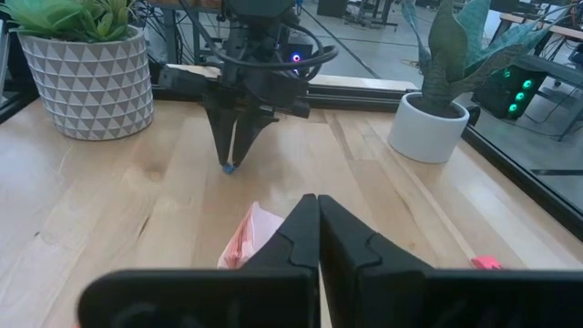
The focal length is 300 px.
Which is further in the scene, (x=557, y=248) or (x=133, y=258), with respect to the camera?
(x=557, y=248)

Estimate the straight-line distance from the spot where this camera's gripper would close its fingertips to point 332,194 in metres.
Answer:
0.252

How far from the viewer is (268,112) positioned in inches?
13.50

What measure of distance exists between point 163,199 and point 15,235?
0.123 metres

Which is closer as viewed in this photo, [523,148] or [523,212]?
[523,212]

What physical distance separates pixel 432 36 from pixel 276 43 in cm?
19.6

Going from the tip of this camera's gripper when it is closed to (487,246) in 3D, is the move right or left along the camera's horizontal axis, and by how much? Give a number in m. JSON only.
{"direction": "right", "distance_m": 0.201}

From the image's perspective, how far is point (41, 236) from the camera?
0.858 feet

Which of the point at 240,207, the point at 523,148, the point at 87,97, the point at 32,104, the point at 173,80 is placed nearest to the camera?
the point at 173,80

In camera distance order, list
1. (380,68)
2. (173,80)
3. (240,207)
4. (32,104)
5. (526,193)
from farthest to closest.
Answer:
(380,68) > (32,104) > (526,193) > (240,207) > (173,80)

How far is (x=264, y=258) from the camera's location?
6.2cm

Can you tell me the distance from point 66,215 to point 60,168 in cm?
8.5

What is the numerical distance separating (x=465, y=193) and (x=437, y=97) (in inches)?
5.47

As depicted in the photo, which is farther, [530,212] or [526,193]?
[526,193]

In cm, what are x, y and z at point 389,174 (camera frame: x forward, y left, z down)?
(40.5, -13.5, 1.6)

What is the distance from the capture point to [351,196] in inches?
14.14

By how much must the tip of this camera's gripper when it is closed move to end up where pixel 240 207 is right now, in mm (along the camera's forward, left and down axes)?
(212, 64, 30)

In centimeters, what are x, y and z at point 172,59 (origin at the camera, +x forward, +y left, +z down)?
(173.1, 69.2, -60.5)

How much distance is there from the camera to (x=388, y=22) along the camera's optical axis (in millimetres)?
5627

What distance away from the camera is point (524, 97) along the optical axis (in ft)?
9.343

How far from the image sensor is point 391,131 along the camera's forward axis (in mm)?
475

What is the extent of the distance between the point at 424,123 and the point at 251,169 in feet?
0.816

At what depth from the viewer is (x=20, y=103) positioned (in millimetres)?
439

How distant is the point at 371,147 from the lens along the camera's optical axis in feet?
1.512

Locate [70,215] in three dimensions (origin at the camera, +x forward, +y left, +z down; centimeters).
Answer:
(28.4, 21.3, 5.1)

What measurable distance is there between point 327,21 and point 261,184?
599.9cm

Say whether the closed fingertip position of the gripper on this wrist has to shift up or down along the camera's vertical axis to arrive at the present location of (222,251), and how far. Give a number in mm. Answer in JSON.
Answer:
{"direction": "down", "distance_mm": 63}
